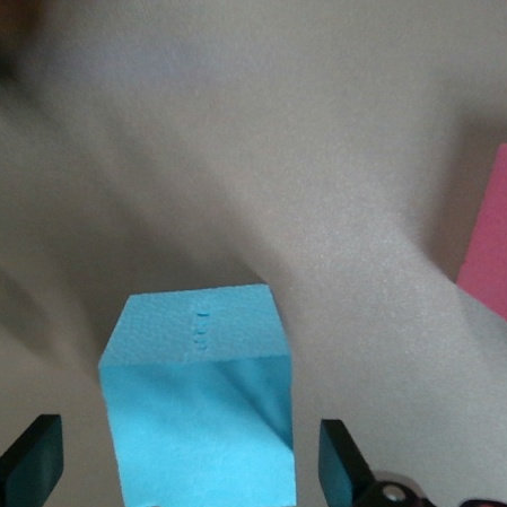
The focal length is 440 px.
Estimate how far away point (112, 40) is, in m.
0.15
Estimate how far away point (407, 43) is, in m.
0.15
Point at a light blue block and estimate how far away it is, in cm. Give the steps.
Position in the image: (197, 360)
Edges: (107, 409), (289, 394)
Size in pixels = √((289 − 107)² + (409 − 394)²) = 183 px
Real size ≈ 5.5 cm
Depth = focal length × real size / size in pixels = 440 × 5.5 / 183 = 13.2 cm
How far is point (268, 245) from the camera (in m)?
0.18
